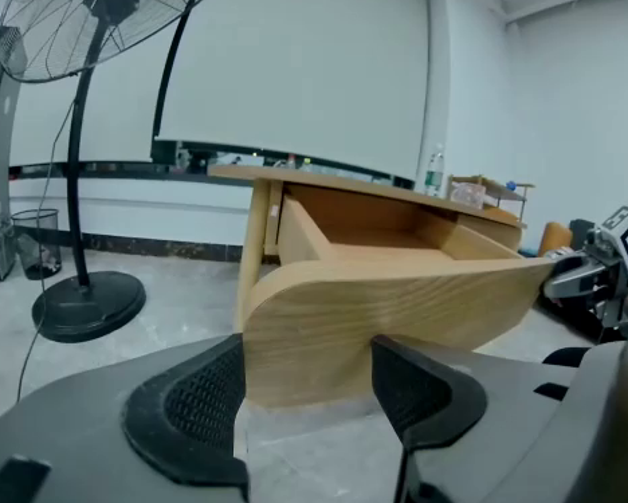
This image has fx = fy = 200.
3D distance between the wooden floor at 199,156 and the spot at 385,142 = Not found
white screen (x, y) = 290,71
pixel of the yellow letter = Can't see any yellow letter
